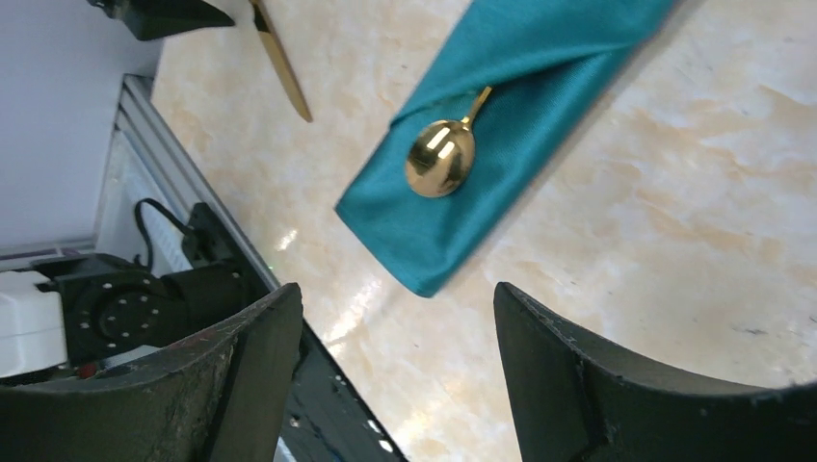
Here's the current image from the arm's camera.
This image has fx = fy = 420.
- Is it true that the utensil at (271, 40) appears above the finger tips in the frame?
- Yep.
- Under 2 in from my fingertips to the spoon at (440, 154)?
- Nope
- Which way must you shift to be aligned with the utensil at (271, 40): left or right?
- Should be left.
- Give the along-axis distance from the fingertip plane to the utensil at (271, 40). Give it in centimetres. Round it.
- Approximately 25 cm.
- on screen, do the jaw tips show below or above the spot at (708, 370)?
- The jaw tips appear above the spot at (708, 370) in the picture.
